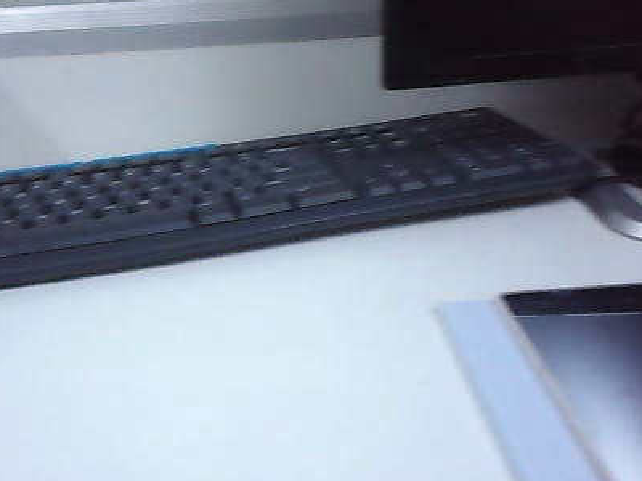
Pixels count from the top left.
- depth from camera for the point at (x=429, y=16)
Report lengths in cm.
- approximately 39.8 cm
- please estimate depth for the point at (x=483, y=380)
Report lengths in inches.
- approximately 11.9 in
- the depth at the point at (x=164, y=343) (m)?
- approximately 0.328 m
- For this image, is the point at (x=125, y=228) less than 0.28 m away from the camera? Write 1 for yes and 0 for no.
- 0
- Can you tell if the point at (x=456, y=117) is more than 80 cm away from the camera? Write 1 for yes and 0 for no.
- 0
